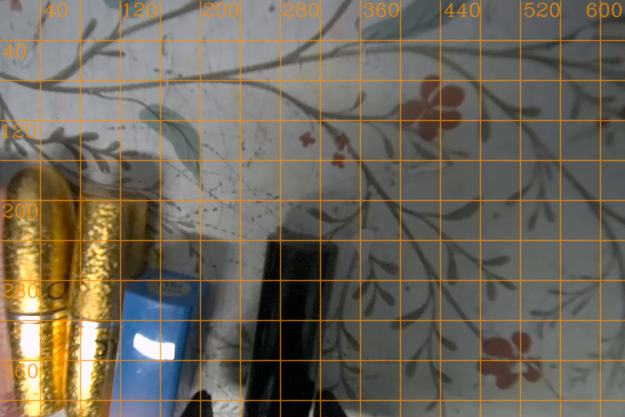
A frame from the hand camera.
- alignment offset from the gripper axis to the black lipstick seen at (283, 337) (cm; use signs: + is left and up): [-0.4, 2.8]
